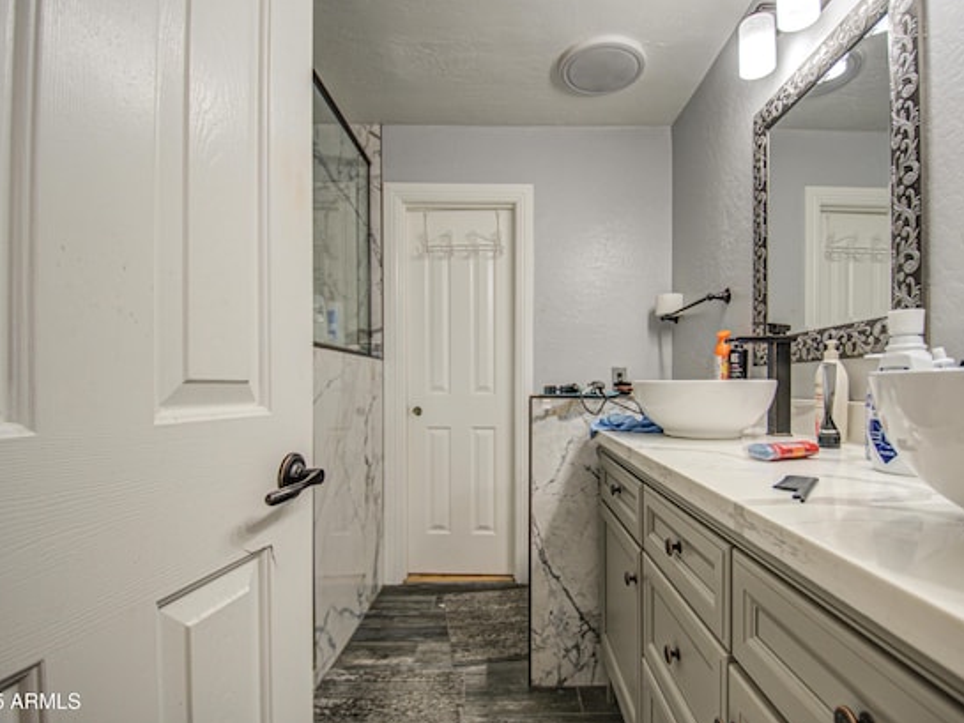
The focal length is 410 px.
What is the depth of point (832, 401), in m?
0.941
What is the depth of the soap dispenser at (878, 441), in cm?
66.7
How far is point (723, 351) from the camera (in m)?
1.304
